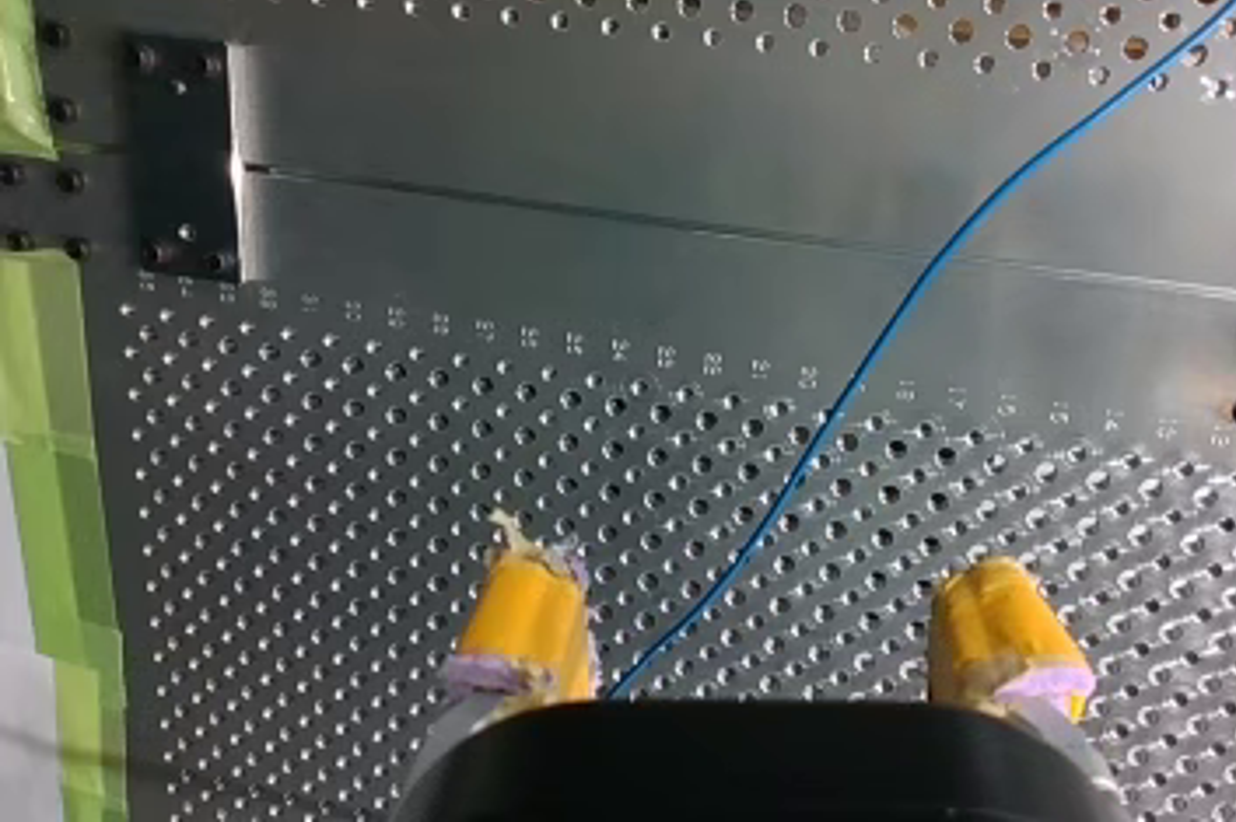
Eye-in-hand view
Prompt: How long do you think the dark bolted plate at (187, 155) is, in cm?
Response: 9.7 cm.

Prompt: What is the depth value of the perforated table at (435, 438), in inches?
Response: 18.4 in.

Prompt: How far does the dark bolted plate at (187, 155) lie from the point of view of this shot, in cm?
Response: 44.4 cm.

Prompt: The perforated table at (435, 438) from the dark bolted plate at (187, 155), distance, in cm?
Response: 15.5 cm.

